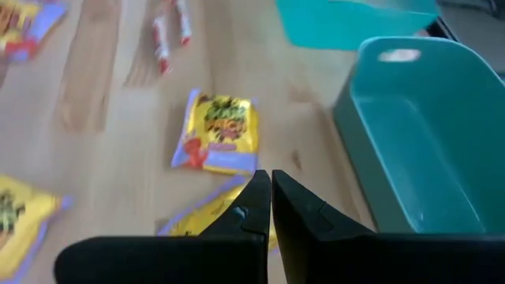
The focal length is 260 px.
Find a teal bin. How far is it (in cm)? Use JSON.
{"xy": [420, 113], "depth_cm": 30.2}
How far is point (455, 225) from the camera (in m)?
0.240
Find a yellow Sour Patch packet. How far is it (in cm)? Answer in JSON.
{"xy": [28, 206], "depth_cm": 16.2}
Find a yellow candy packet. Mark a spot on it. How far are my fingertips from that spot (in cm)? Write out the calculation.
Where the fingertips would meet: pixel (275, 184), depth ~ 10.9 cm
Yellow candy packet: pixel (218, 142), depth ~ 22.4 cm
Forward = object depth - fingertip depth = 22.4 - 10.9 = 11.5 cm
Right of the fingertips ~ -3.9 cm
Down from the fingertips ~ -1.7 cm
Distance = sqrt(forward**2 + right**2 + down**2) = sqrt(11.5**2 + (-3.9)**2 + (-1.7)**2) = 12.3 cm
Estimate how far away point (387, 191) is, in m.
0.199
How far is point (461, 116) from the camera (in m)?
0.266
